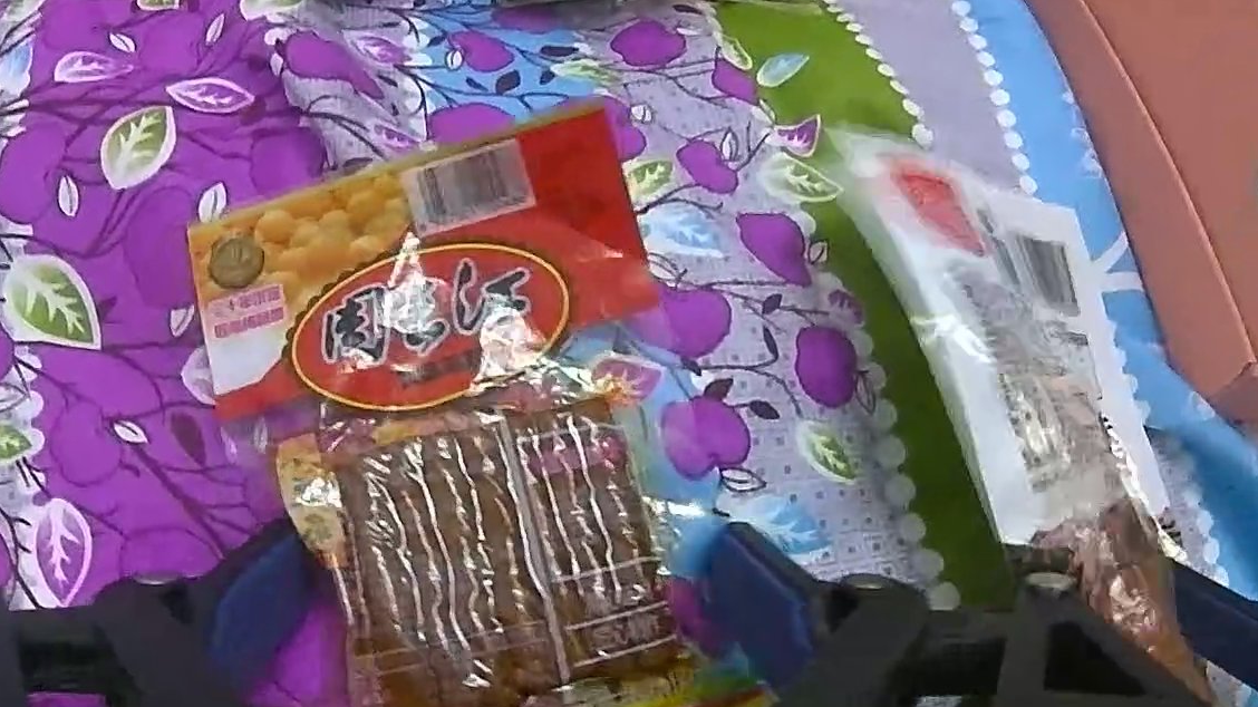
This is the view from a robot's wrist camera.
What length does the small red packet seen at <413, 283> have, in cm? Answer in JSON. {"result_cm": 9.3}
